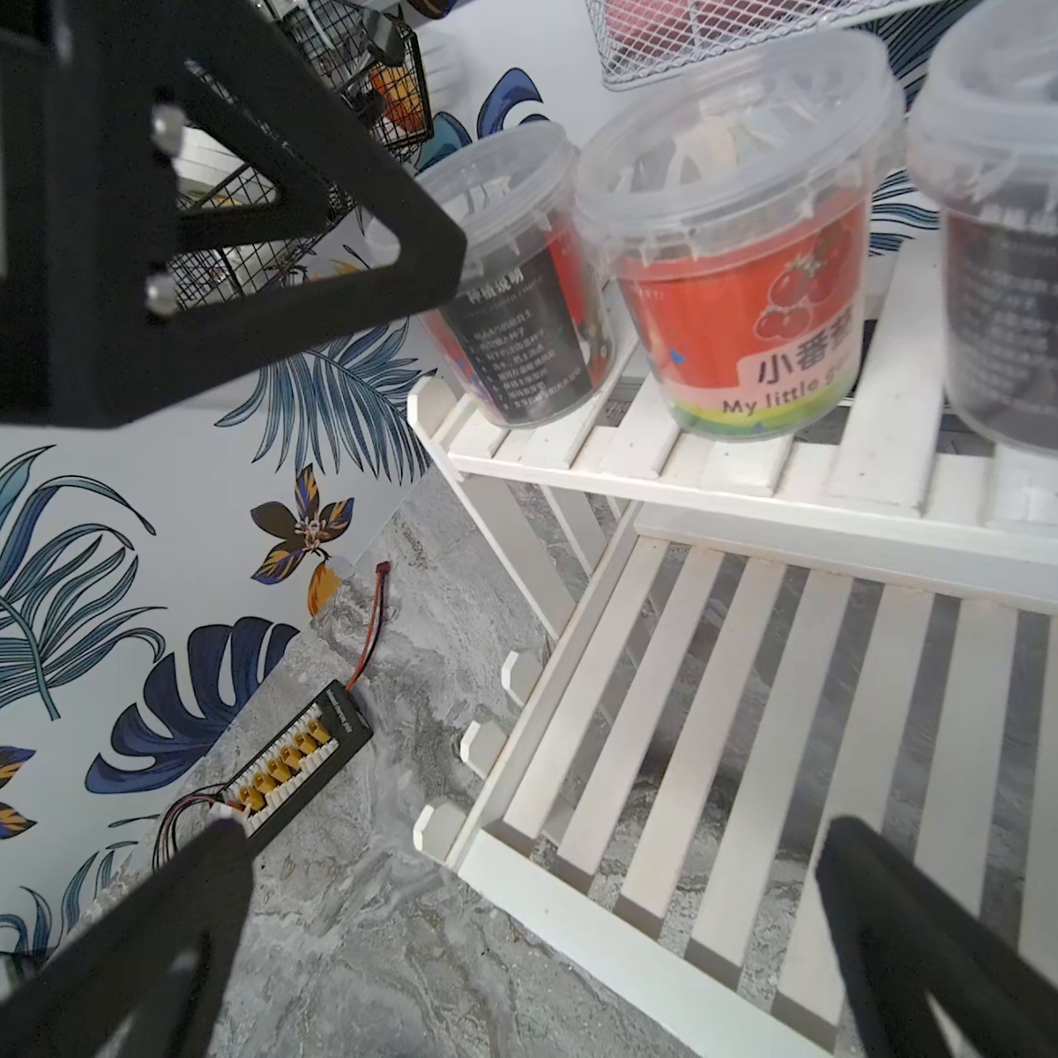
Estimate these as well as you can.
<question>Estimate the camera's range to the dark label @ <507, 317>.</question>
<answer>Maybe 6.7 in.</answer>
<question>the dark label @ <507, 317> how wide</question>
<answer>Approximately 1.4 in.</answer>
